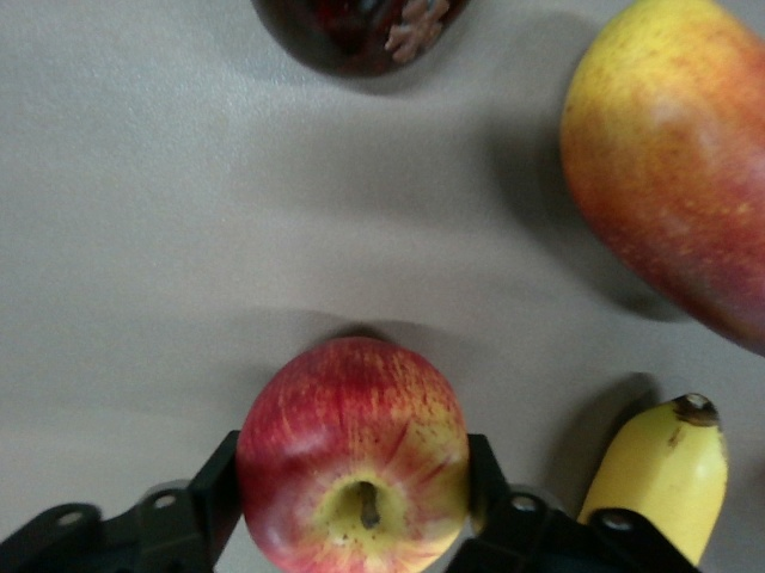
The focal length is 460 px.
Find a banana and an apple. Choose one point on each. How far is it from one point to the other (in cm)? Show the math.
Banana: at (662, 470), depth: about 16.1 cm
Apple: at (352, 447), depth: about 12.1 cm
Offset in the image plane: about 10.8 cm
Depth offset = 16.1 - 12.1 = 4.0 cm
Total distance = sqrt(offset in the image plane^2 + depth offset^2) = sqrt(10.8^2 + 4.0^2) = 11.5 cm
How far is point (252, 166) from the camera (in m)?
0.159
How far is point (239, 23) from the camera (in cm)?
14.5
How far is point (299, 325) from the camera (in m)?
0.177
